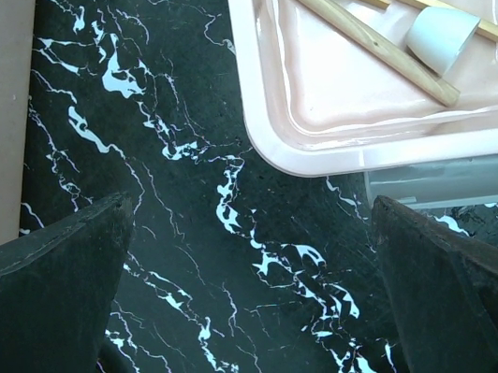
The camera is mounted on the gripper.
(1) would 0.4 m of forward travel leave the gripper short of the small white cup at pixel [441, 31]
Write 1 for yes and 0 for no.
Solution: 0
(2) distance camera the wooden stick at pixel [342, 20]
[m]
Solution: Looks like 0.315 m.
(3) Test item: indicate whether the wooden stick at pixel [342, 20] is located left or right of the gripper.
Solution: Confirmed: right.
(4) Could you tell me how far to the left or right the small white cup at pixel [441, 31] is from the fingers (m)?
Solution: Maybe 0.131 m to the right.
